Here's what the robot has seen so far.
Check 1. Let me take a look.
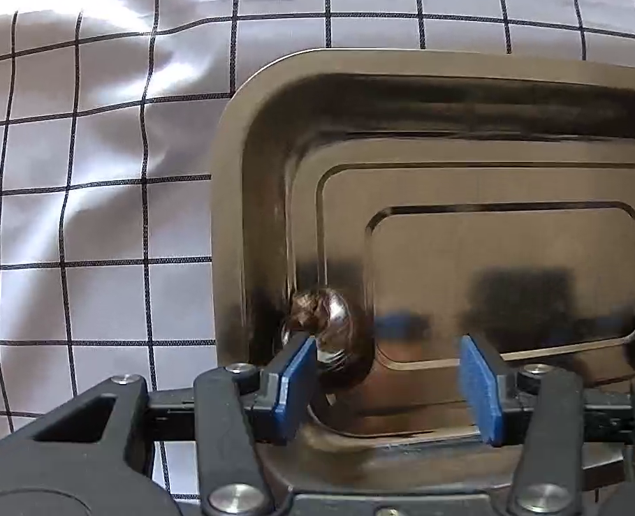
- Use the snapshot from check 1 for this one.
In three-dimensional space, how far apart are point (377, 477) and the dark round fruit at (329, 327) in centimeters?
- Approx. 6.6cm.
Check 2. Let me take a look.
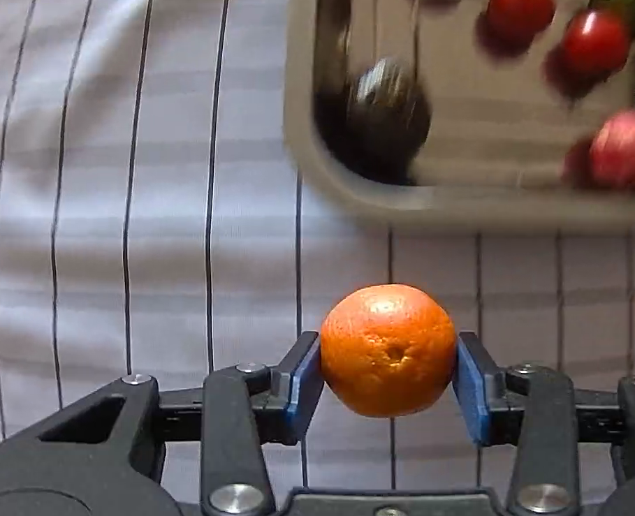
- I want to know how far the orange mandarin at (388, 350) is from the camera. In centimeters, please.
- Approx. 13.3cm.
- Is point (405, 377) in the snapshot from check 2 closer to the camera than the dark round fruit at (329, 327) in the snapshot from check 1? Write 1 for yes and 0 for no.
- 1
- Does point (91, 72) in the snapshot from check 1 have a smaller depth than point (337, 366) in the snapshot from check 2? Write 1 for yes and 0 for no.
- 0
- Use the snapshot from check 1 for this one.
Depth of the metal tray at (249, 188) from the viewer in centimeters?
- Approx. 19.6cm.
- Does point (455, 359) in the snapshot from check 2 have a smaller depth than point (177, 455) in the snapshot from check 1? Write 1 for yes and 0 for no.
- 1
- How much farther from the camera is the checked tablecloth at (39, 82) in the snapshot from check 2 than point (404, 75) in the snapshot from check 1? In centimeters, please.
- 5.1cm.
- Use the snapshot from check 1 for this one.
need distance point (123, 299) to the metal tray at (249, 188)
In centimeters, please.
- Approx. 7.9cm.
